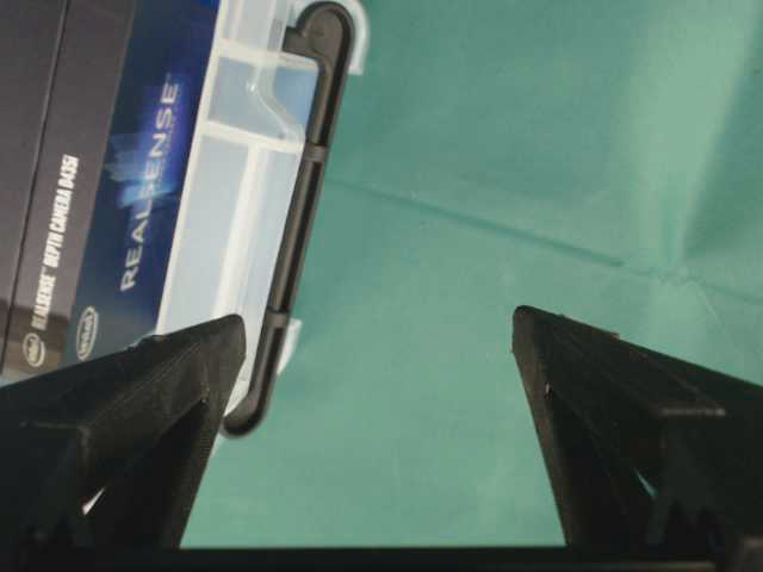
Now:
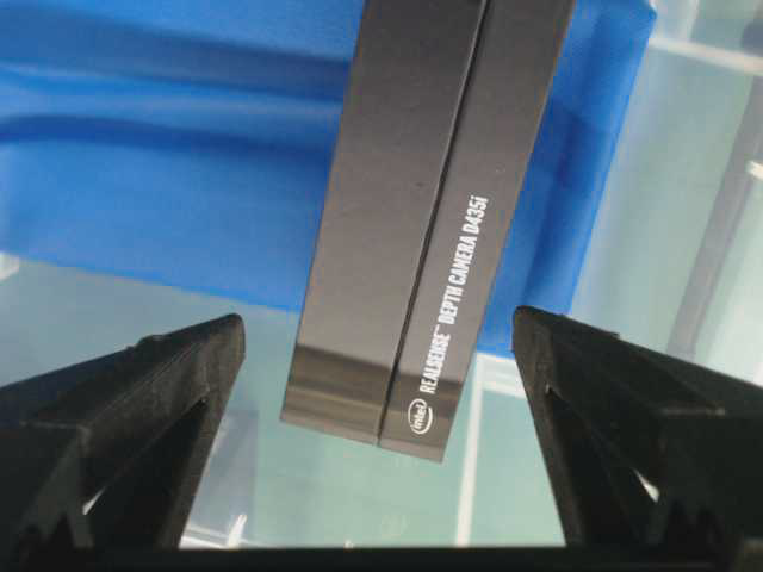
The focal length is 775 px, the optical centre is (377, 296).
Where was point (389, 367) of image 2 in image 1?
[7, 300]
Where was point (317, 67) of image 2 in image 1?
hidden
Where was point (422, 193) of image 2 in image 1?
[26, 150]
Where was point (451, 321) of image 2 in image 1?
[54, 264]
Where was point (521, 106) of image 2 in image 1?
[99, 82]
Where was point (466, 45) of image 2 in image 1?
[53, 29]
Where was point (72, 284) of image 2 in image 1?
out of view
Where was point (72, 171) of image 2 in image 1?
out of view
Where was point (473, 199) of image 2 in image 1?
[66, 158]
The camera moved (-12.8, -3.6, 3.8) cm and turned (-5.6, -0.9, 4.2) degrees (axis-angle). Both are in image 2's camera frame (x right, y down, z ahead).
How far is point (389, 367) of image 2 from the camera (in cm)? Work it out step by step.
Match in image 1: (7, 300)
Lens distortion: small
With the camera's turn undone = (7, 300) rotated by (5.6, 0.9, -4.2) degrees = (19, 251)
Disparity in x = 19 − 389 = -370 px
Pixels from centre = 19 − 377 = -358 px
Depth = (focal length × move right − pixels from centre × move ahead) / disparity = (775 × (-12.8) − (-358) × 3.8) / (-370) = (-9920 − (-1360.4)) / (-370) = -8559.6 / (-370) = 23.1 cm
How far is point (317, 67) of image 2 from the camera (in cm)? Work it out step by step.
Match in image 1: hidden, so can't triangulate
Estimated depth ≈ 29.0 cm
